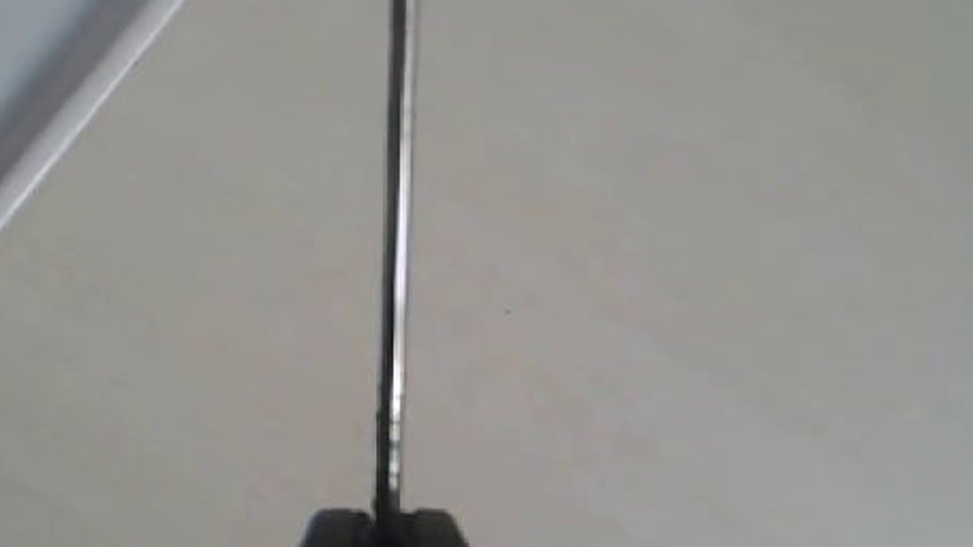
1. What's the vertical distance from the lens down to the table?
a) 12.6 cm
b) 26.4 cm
b
